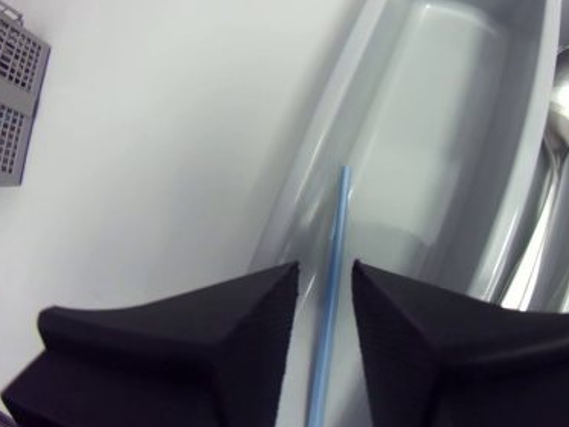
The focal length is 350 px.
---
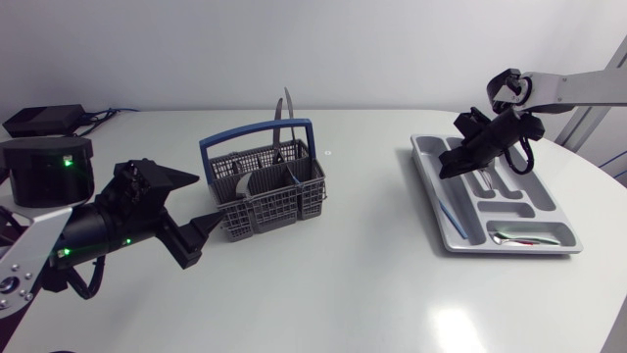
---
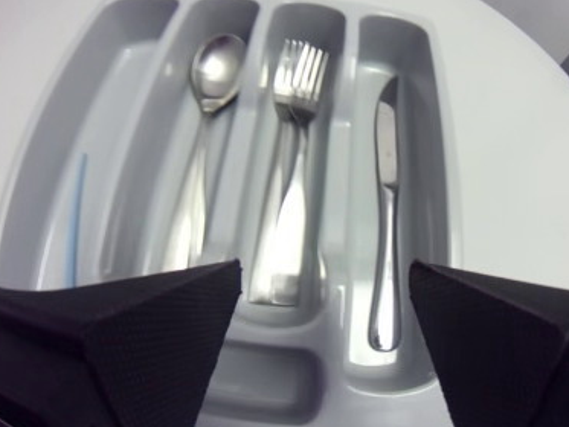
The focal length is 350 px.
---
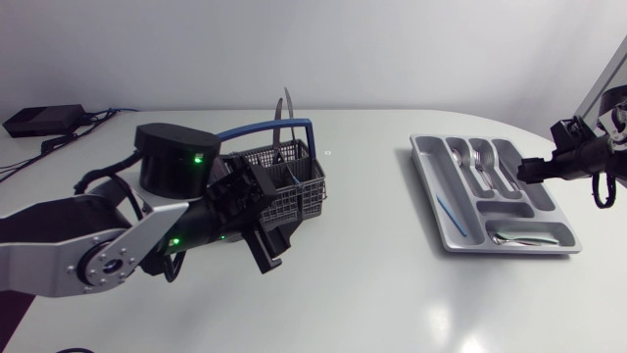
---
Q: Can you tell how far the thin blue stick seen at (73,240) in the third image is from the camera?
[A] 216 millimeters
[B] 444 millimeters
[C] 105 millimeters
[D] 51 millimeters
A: [A] 216 millimeters
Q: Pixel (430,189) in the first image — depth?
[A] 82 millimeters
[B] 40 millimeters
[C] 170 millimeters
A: [C] 170 millimeters
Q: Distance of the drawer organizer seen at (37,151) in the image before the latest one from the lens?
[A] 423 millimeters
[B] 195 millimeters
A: [B] 195 millimeters
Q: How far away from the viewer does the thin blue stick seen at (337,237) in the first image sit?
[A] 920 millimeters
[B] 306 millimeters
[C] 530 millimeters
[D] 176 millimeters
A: [D] 176 millimeters
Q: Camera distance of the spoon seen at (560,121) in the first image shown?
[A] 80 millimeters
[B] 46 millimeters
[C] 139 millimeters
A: [C] 139 millimeters
